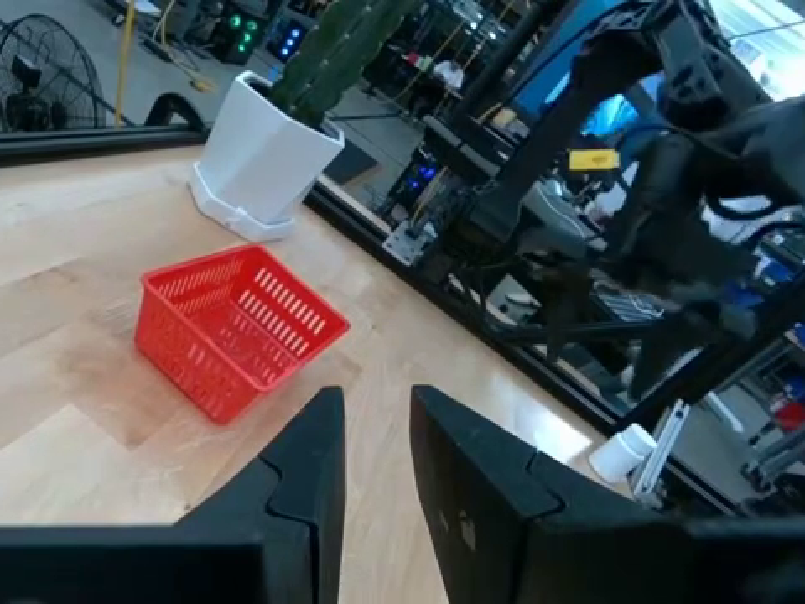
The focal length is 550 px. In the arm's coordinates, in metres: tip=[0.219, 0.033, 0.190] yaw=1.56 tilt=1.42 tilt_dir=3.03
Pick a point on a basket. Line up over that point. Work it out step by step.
Basket: pixel (238, 328)
Where the gripper would land: below the image
Gap right in the image ~ 0.029 m
Gap up in the image ~ 0.309 m
Image right, in the arm's axes = (cos(yaw), sin(yaw)) = (cos(1.56), sin(1.56)) = (0.011, 1.000)
Image up, in the arm's axes = (-sin(yaw), cos(yaw)) = (-1.000, 0.011)
Move = gap right * image right + gap up * image up = 0.029 * (0.011, 1.000) + 0.309 * (-1.000, 0.011) = (-0.309, 0.032) m
Goal = tip + move = (0.219, 0.033) + (-0.309, 0.032) = (-0.090, 0.065) m
Length of the move = sqrt((-0.309)**2 + 0.032**2) = 0.311 m
Lined up already (within 0.02 m)? 0.311 >= 0.02, so no
